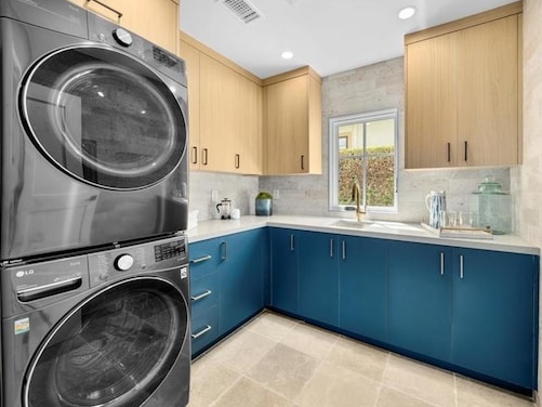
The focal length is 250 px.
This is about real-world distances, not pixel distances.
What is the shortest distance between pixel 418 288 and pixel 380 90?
6.21 ft

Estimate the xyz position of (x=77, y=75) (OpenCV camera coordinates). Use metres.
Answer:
(-0.69, -0.47, 0.96)

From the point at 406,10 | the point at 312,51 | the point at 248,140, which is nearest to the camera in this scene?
the point at 406,10

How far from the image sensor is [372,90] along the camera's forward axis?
242 cm

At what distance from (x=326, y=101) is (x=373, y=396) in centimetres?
266

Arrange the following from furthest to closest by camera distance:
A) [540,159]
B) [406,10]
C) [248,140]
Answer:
[248,140]
[406,10]
[540,159]

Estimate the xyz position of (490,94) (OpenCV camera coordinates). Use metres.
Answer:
(1.52, -0.75, 1.52)

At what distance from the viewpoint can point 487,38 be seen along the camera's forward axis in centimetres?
151

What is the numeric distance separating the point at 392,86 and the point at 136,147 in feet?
7.64

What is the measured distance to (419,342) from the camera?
5.47ft

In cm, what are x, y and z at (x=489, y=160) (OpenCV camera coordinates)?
(152, -30, 154)

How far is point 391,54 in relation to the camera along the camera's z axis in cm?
217

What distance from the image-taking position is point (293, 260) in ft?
7.48

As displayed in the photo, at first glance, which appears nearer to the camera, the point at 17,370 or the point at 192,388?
the point at 17,370

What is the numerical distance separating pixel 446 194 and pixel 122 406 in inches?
99.3

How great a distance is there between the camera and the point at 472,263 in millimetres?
1444

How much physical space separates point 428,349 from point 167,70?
231cm

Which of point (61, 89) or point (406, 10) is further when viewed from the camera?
point (406, 10)

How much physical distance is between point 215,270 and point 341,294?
40.5 inches

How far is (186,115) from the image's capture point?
130 centimetres

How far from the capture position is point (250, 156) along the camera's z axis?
273 cm

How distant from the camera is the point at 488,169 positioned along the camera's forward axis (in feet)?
6.02

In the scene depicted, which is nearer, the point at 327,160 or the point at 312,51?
the point at 312,51
